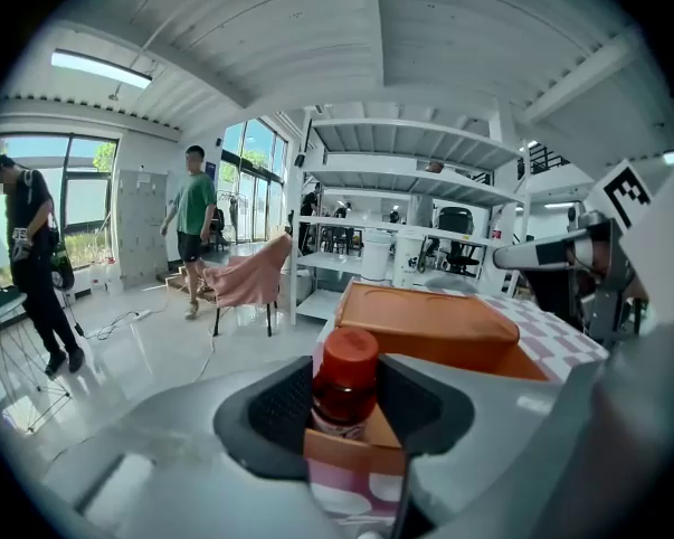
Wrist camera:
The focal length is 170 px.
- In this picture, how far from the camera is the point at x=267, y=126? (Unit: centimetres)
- It's roughly 433.4 centimetres from the lens.
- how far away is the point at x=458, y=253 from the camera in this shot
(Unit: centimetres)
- About 258.2 centimetres from the camera.
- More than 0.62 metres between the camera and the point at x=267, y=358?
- yep
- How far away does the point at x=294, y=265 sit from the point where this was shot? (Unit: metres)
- It's about 1.469 metres away.
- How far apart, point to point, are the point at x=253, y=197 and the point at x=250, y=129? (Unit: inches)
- roughly 82.6 inches
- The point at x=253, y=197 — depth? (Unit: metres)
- I'd say 4.693 metres.
